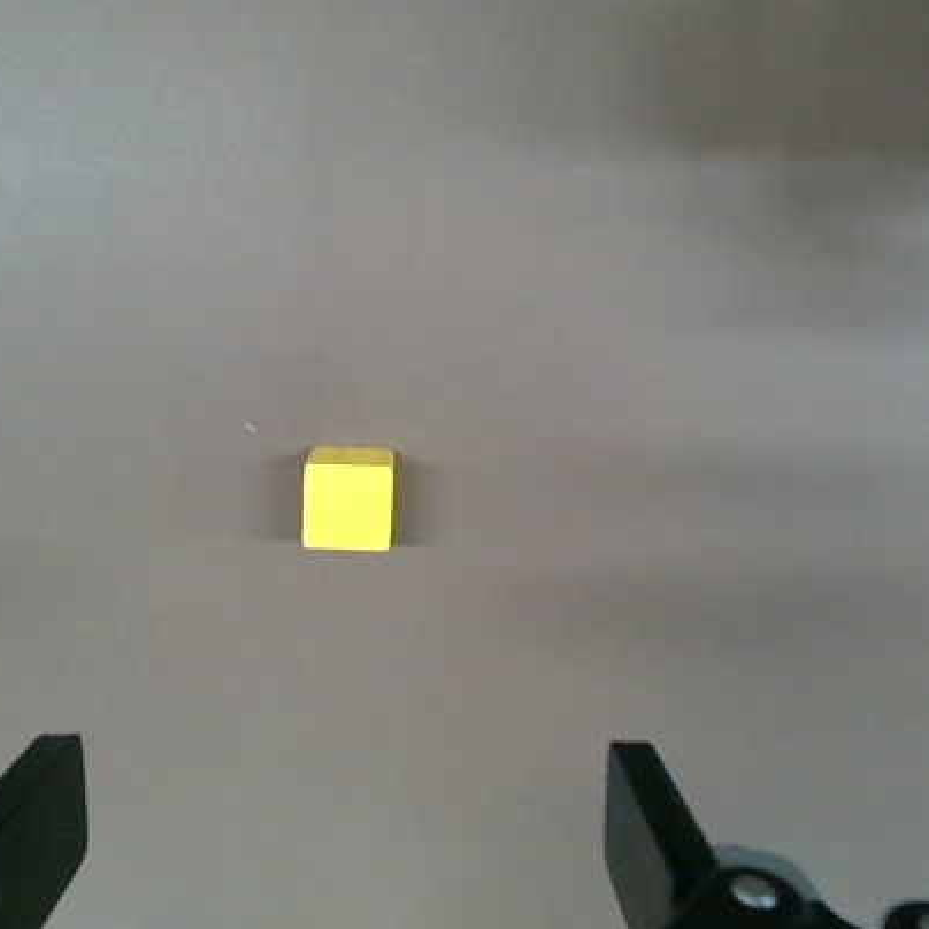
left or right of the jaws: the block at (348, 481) Left
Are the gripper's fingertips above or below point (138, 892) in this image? Above
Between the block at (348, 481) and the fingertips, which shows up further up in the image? The block at (348, 481)
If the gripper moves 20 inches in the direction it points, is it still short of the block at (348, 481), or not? Nope
